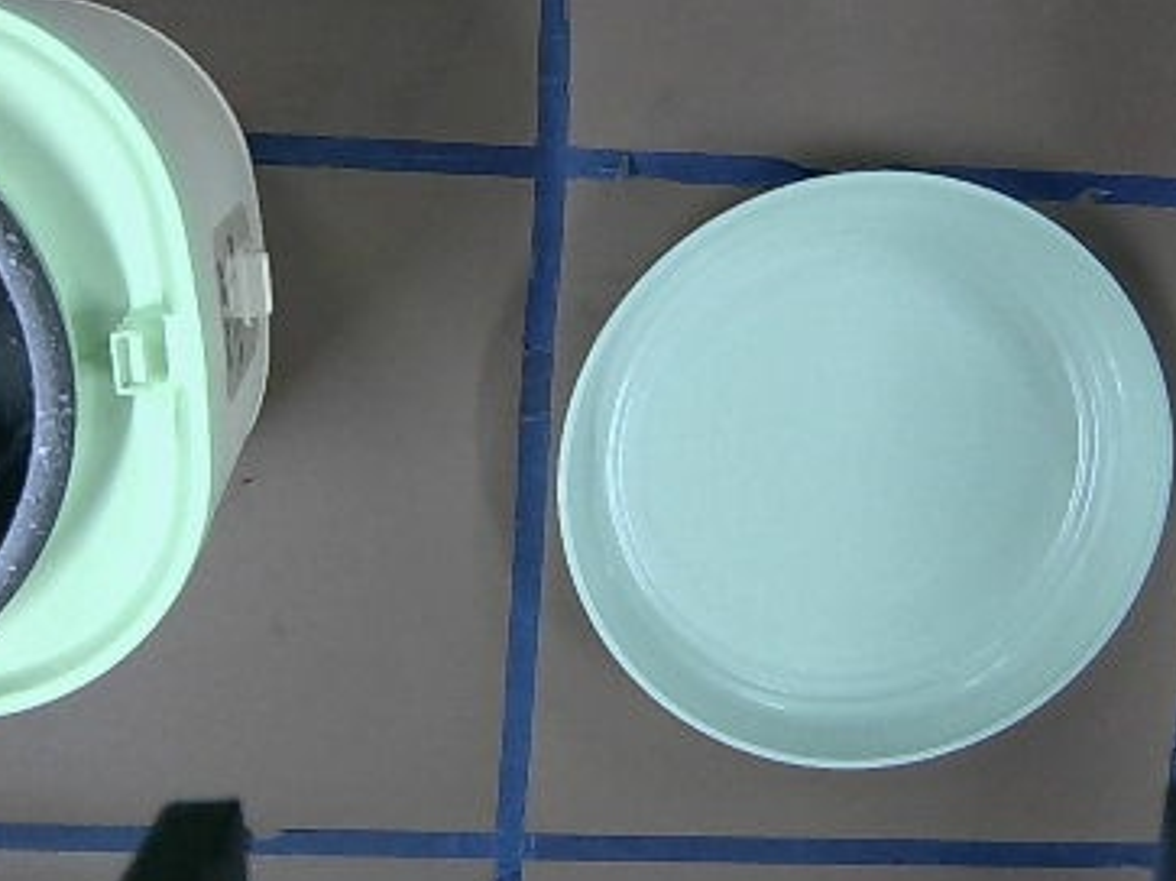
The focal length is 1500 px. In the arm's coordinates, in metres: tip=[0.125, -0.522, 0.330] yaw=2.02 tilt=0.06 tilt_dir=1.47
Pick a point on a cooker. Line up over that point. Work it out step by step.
Cooker: at (160, 195)
Spot straight below the gripper: (567, 327)
Gap right in the image ≈ -0.091 m
Gap up in the image ≈ 0.058 m
Image right, in the arm's axes = (cos(yaw), sin(yaw)) = (cos(2.02), sin(2.02)) = (-0.434, 0.901)
Image up, in the arm's axes = (-sin(yaw), cos(yaw)) = (-0.901, -0.434)
Move = gap right × image right + gap up × image up = -0.091 × (-0.434, 0.901) + 0.058 × (-0.901, -0.434) = (-0.013, -0.107) m
Goal = tip + move = (0.125, -0.522) + (-0.013, -0.107) = (0.112, -0.629) m
Length of the move = √((-0.013)² + (-0.107)²) = 0.108 m
Already lined up (within 0.02 m)? 0.108 ≥ 0.02, so no
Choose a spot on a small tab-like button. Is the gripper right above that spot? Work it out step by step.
Small tab-like button: at (244, 289)
Spot straight below the gripper: (567, 327)
Gap right in the image ≈ -0.086 m
Gap up in the image ≈ 0.029 m
Image right, in the arm's axes = (cos(yaw), sin(yaw)) = (cos(2.02), sin(2.02)) = (-0.434, 0.901)
Image up, in the arm's axes = (-sin(yaw), cos(yaw)) = (-0.901, -0.434)
Move = gap right × image right + gap up × image up = -0.086 × (-0.434, 0.901) + 0.029 × (-0.901, -0.434) = (0.011, -0.090) m
Goal = tip + move = (0.125, -0.522) + (0.011, -0.090) = (0.136, -0.612) m
Length of the move = √(0.011² + (-0.090)²) = 0.091 m
Lined up (within 0.02 m)? 0.091 ≥ 0.02, so no
